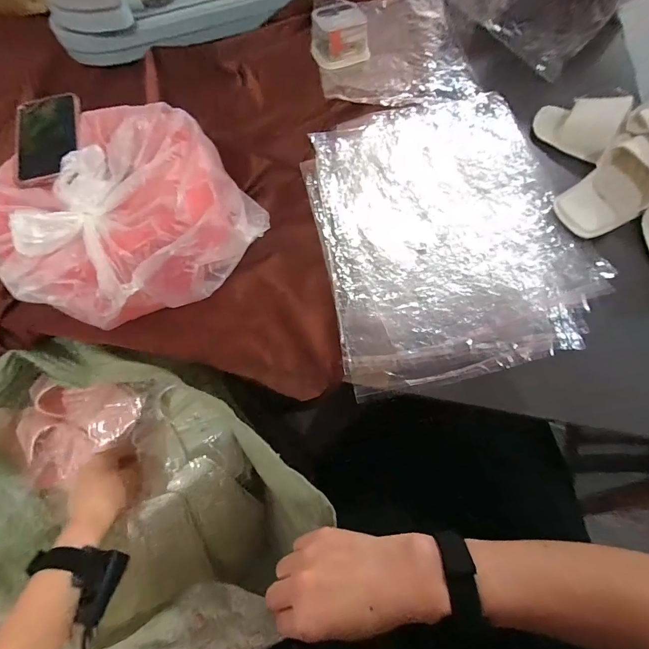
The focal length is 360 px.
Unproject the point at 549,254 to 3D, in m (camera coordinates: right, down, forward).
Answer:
(0.296, -0.092, 0.477)

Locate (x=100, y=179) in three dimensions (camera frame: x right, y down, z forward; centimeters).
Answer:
(-25.8, -16.7, 41.7)

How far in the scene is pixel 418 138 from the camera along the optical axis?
1.875ft

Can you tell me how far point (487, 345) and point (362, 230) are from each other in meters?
0.224

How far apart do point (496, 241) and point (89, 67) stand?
0.844 metres

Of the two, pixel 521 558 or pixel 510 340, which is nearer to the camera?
pixel 521 558

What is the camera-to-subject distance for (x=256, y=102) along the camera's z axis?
660 mm

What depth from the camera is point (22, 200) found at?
429 millimetres

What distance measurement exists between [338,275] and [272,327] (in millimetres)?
110

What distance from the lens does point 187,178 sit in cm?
41.9

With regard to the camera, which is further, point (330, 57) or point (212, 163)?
point (330, 57)

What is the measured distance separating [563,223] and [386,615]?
50.0 cm

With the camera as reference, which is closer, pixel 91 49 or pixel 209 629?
pixel 209 629

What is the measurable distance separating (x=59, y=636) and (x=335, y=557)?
0.271 metres

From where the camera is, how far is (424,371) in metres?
0.433

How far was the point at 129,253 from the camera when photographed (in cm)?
38.2

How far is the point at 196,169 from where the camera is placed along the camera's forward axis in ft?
1.389

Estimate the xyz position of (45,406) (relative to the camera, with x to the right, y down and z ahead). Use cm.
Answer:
(-43.2, 12.6, 56.1)

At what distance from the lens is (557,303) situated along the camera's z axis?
1.480 feet

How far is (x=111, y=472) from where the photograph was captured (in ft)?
1.474

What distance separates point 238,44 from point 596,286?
0.784 metres

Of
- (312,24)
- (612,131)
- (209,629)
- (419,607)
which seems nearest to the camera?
(419,607)

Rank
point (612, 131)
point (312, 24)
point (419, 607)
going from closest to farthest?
point (419, 607), point (612, 131), point (312, 24)
